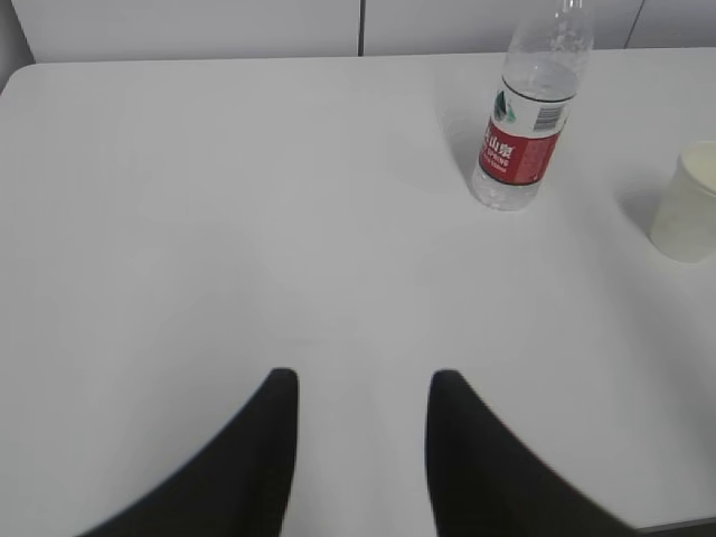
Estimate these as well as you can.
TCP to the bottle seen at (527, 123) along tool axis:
348 mm
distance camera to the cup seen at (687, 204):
446 mm
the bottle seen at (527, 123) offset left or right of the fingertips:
Right: 131 mm
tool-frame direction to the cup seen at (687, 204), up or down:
Down
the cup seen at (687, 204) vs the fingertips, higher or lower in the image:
Higher
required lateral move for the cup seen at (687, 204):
Right
